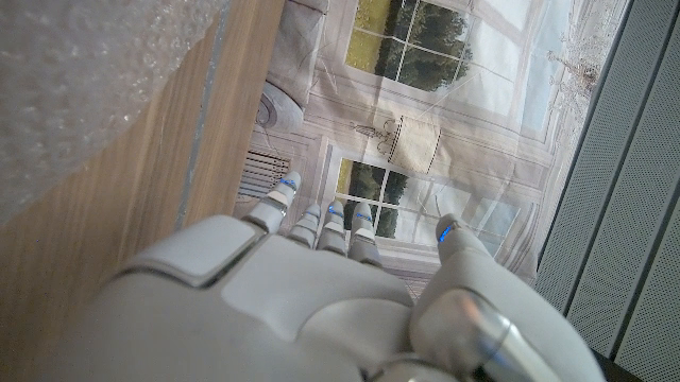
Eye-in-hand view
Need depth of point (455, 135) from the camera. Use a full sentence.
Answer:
Along the camera's viewing axis, point (455, 135) is 22.9 inches out.
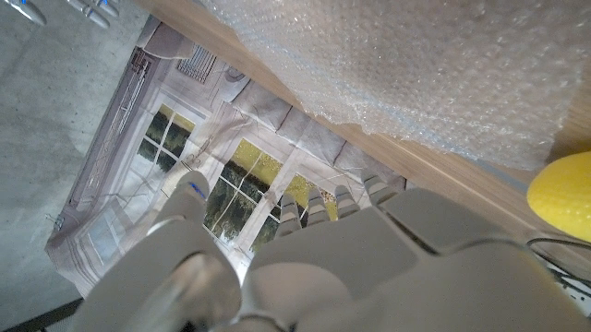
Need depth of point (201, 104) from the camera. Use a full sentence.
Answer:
Along the camera's viewing axis, point (201, 104) is 26.7 inches out.
